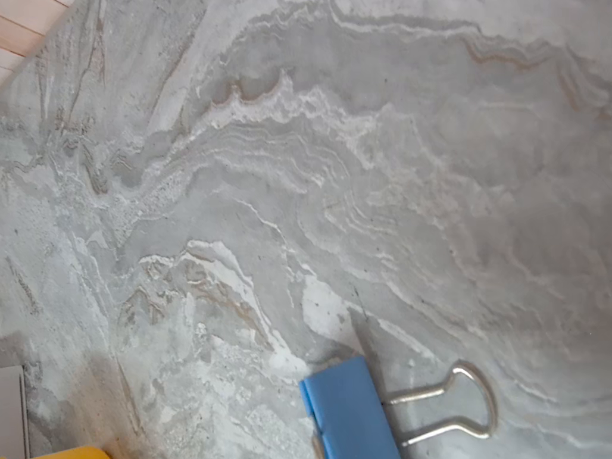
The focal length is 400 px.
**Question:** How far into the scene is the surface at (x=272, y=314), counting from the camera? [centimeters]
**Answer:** Approx. 18.2 centimeters

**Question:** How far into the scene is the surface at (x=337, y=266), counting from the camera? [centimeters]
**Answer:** Approx. 16.0 centimeters

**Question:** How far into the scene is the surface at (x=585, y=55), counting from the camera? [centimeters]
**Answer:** Approx. 11.0 centimeters

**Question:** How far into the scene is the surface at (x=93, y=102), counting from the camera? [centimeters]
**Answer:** Approx. 31.7 centimeters

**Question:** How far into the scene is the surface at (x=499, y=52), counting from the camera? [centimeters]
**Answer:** Approx. 12.5 centimeters

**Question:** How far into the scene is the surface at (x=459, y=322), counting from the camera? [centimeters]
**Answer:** Approx. 12.7 centimeters

